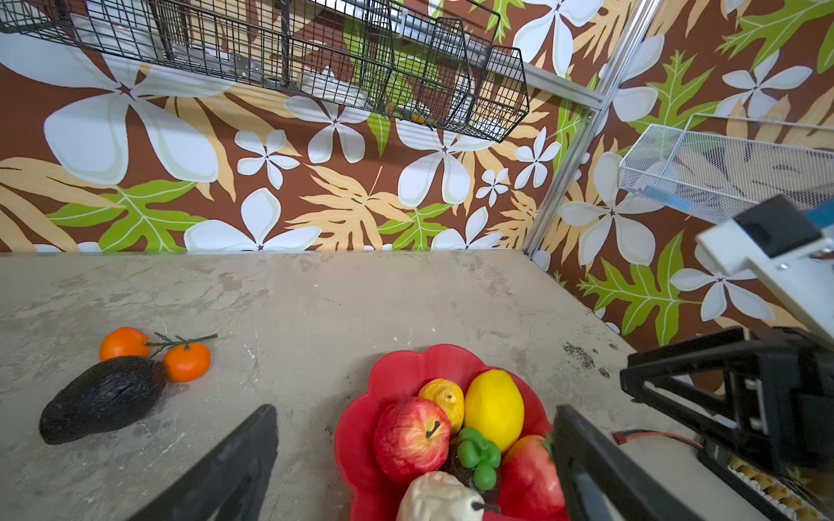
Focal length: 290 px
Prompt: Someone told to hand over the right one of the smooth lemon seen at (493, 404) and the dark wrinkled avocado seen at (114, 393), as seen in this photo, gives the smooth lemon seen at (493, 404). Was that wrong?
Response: no

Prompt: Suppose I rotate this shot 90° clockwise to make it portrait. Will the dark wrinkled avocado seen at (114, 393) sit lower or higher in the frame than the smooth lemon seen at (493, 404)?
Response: higher

